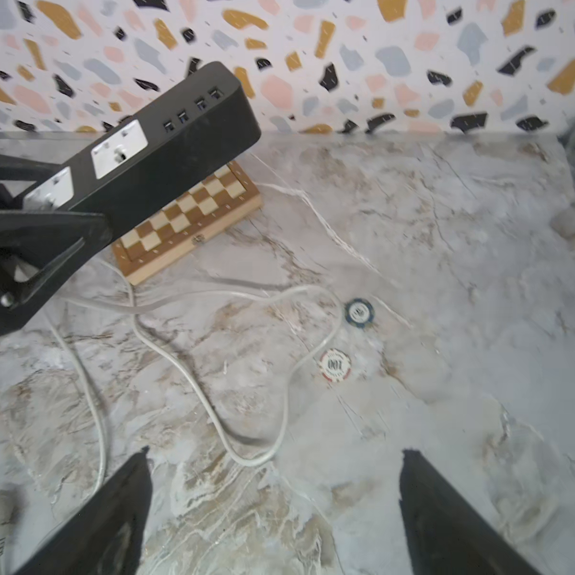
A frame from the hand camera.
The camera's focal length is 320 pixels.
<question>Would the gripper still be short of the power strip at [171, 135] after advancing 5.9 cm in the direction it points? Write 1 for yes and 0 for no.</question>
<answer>1</answer>
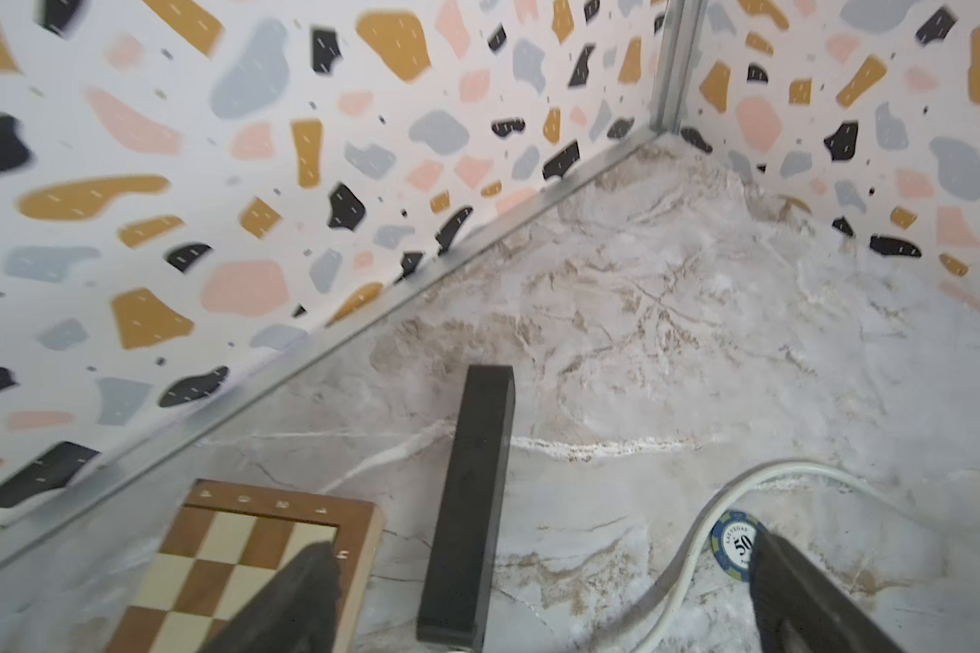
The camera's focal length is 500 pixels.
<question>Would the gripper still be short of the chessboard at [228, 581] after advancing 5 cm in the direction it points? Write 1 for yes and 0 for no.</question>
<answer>1</answer>
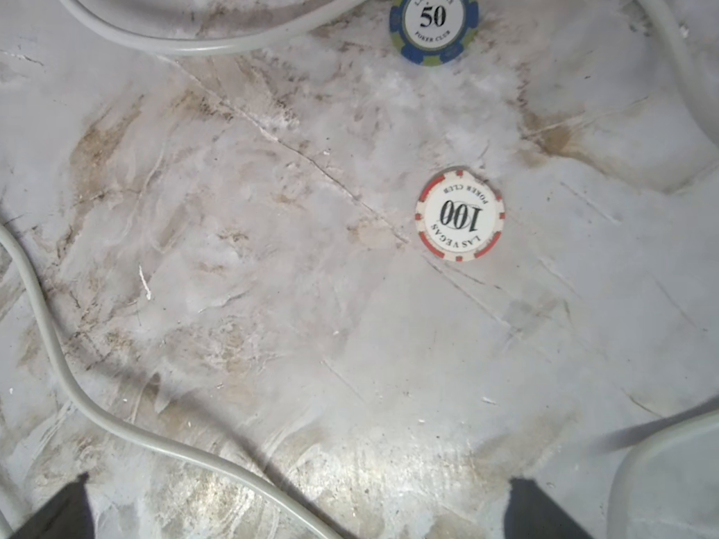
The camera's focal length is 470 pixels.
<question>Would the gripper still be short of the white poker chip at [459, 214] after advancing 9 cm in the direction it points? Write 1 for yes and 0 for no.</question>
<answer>1</answer>
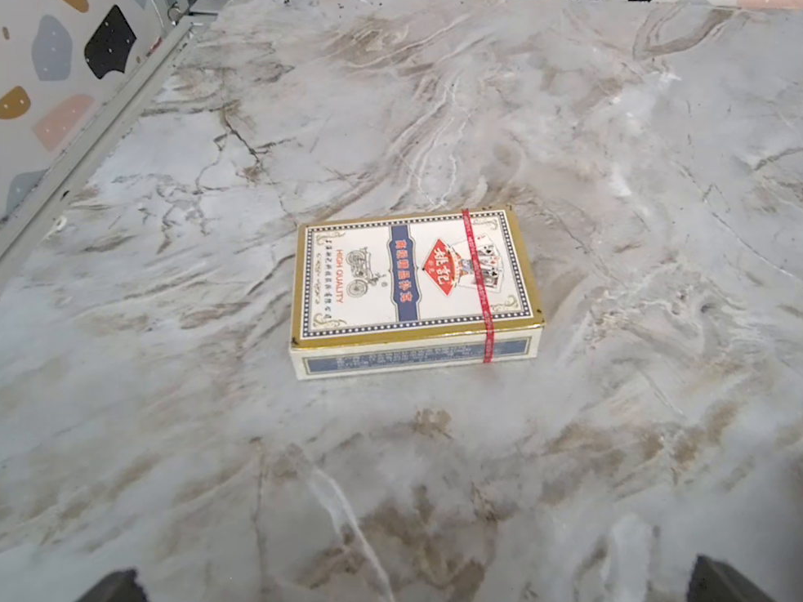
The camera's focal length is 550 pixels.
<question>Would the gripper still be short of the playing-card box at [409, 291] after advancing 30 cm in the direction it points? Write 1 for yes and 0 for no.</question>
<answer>0</answer>
